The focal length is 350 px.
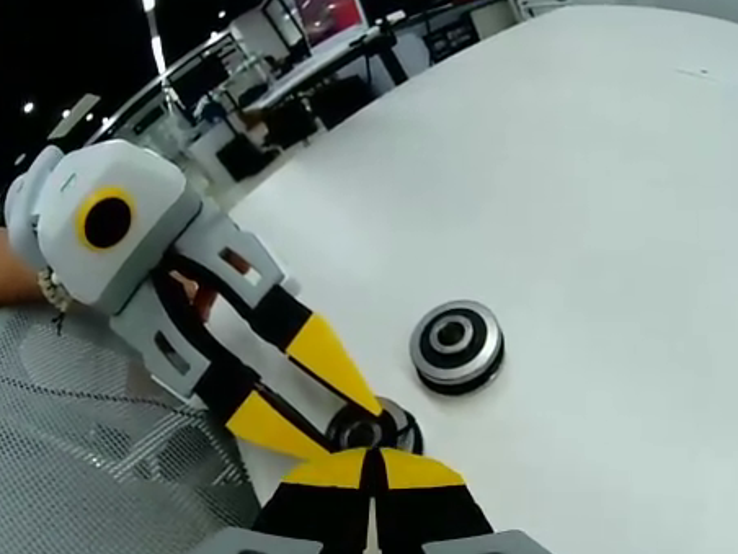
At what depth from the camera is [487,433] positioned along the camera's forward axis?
129 millimetres

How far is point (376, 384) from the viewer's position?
0.172 metres

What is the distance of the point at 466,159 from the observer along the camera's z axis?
27.6 centimetres

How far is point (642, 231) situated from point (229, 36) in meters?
5.035

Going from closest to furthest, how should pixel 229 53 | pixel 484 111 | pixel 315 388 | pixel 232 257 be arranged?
1. pixel 232 257
2. pixel 315 388
3. pixel 484 111
4. pixel 229 53

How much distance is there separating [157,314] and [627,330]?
0.712 ft

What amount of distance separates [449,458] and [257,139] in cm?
336.4

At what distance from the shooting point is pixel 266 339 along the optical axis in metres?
0.142

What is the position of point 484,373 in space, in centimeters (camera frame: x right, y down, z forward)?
(4.8, 4.0, 13.5)

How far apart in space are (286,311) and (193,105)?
11.356 feet

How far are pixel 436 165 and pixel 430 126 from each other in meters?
0.098

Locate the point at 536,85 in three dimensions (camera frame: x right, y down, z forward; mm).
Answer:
(195, -224, 325)

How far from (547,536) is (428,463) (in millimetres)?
63

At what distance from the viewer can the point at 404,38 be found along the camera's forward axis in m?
1.469

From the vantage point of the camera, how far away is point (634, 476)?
84mm

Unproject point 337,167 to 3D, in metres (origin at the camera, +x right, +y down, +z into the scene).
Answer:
(-0.038, -0.129, 0.394)

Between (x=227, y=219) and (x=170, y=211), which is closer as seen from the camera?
(x=170, y=211)

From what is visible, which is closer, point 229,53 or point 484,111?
point 484,111

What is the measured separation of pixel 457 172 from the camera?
269 mm

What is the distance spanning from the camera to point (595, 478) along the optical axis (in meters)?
0.093

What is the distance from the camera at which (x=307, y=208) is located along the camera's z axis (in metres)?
0.354

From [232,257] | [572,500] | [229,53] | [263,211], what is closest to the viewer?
[572,500]

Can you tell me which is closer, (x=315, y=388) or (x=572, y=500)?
(x=572, y=500)
